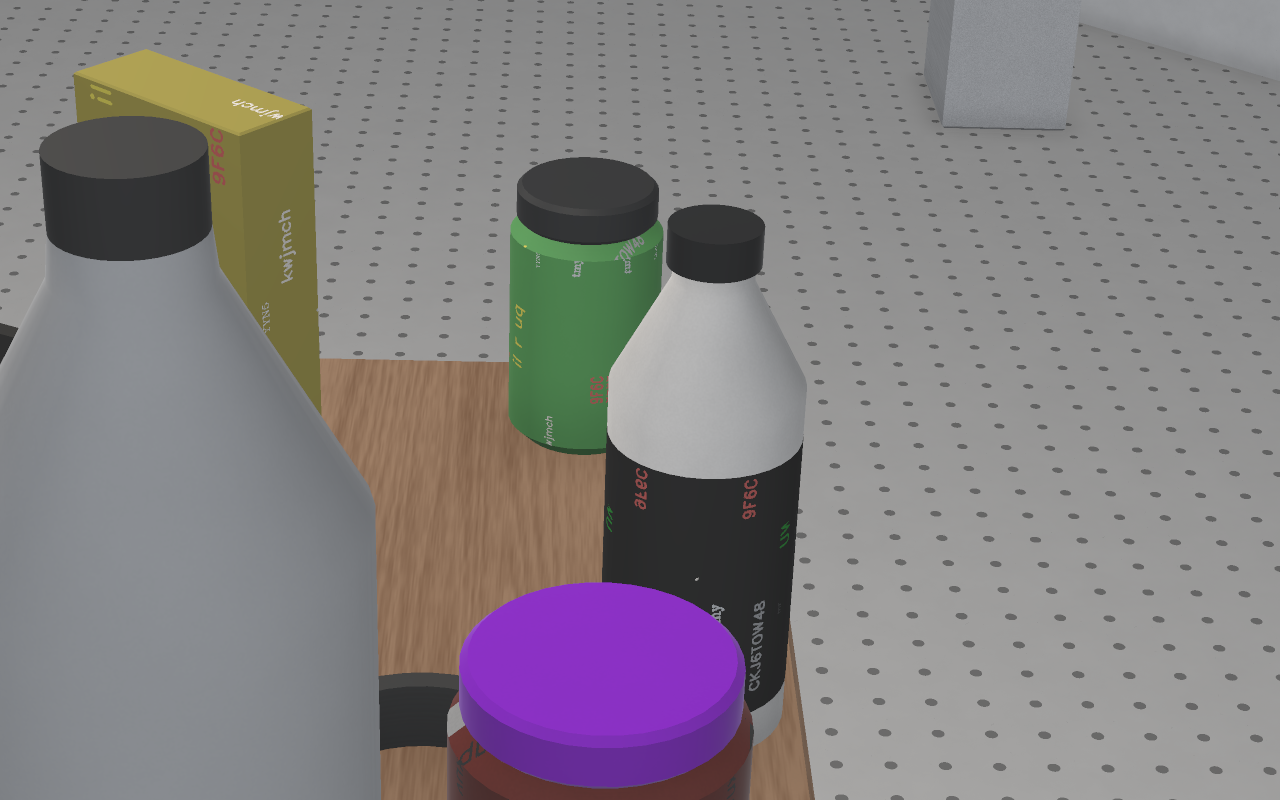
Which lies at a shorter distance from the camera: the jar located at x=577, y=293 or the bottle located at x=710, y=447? bottle
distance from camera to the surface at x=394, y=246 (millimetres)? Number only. 3028
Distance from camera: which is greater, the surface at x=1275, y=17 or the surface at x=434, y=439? surface at x=1275, y=17
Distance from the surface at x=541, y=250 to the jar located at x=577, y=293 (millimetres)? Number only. 22
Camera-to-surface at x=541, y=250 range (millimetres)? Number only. 930
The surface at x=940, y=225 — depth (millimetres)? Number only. 3144
